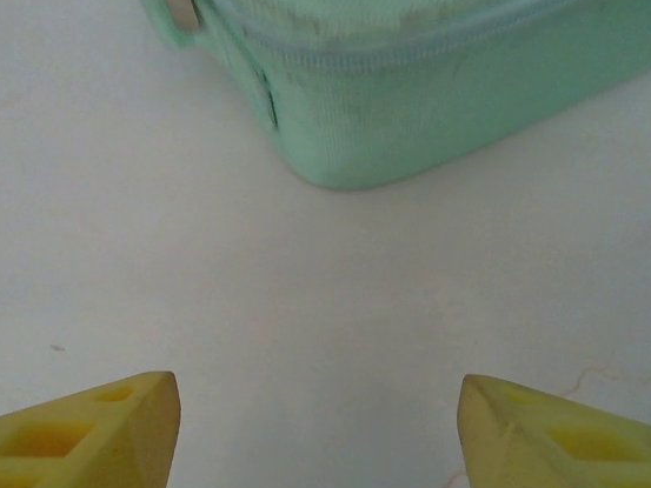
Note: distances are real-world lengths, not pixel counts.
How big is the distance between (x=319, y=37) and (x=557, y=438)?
0.094 metres

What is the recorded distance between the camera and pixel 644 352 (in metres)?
0.166

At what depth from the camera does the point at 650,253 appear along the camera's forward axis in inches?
6.96

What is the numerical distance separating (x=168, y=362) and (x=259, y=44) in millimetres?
118

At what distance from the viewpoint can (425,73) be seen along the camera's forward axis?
4.93 inches

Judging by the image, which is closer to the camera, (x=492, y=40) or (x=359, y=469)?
(x=492, y=40)

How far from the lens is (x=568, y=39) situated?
0.463 ft

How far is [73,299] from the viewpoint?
0.182 m

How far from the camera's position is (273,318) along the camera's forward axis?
176 millimetres

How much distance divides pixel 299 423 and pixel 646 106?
0.632 feet

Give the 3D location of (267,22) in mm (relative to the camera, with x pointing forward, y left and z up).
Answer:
(112, 14, 55)

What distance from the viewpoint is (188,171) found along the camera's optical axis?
197mm

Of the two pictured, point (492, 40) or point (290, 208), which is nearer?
point (492, 40)

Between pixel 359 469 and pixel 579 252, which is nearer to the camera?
pixel 359 469

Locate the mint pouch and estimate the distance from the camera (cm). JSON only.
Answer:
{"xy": [433, 55], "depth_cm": 11.7}

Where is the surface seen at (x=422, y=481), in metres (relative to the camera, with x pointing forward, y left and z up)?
(0.156, -0.032, -0.079)

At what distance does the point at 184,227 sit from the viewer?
0.621 ft

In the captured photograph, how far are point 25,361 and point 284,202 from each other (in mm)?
118
